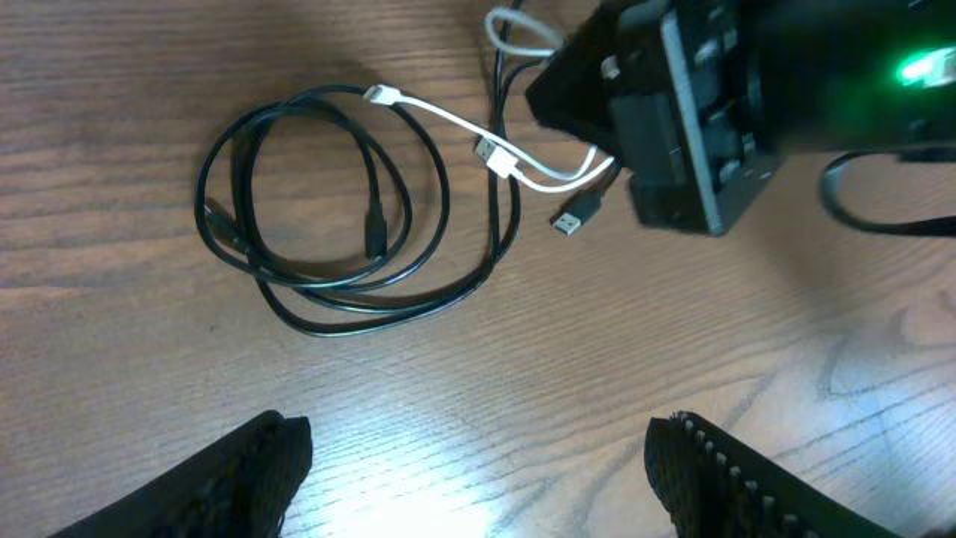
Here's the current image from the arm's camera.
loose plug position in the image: (569, 221)
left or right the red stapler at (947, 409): Not visible
